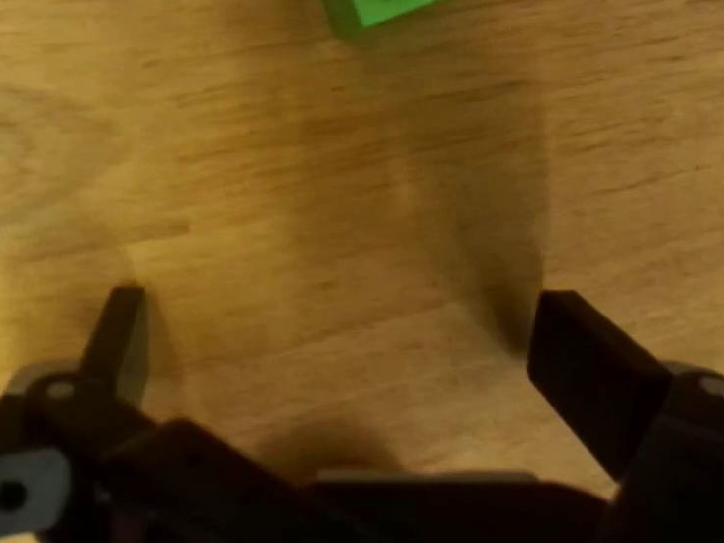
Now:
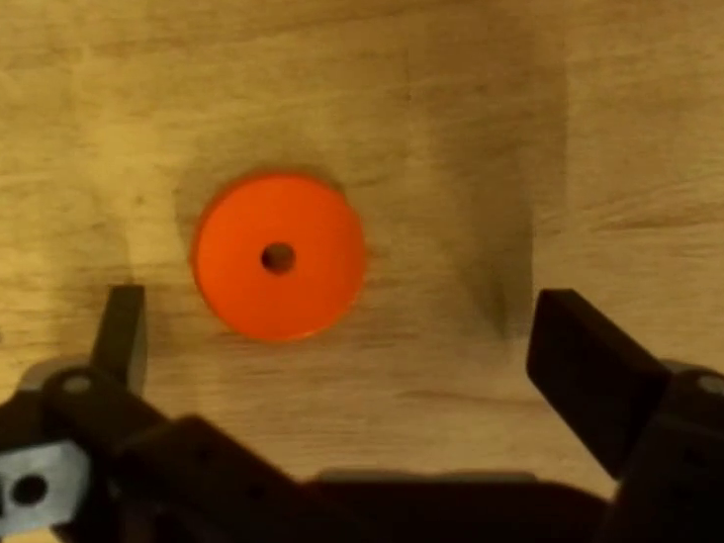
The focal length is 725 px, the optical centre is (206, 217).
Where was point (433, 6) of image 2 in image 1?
[471, 295]
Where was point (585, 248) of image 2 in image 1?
hidden
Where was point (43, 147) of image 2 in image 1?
hidden
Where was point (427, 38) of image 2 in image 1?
[469, 324]
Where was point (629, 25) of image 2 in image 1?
[657, 289]
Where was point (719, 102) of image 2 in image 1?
out of view
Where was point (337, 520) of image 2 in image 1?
on the gripper
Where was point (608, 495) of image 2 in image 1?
on the gripper
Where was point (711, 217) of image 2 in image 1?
out of view
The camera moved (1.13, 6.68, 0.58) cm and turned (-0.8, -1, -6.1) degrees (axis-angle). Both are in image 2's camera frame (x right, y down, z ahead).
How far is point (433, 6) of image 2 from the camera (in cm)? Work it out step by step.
In image 1: (471, 295)
Lens distortion: small
With the camera's turn undone = (471, 295) rotated by (0.8, 1, 6.1) degrees = (476, 314)
Parallax in y = 314 - 6 = 308 px
Pixels from centre = 314 - 217 = 97 px
Depth = (focal length · move down - pixels from centre · move ahead) / parallax = (725 · 6.68 - 97 · 0.58) / 308 = (4843 - 56.26) / 308 = 4786.74 / 308 = 15.5 cm
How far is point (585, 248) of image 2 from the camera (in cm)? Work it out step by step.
In image 1: hidden, so can't triangulate
Depth by eye ≈ 16.5 cm
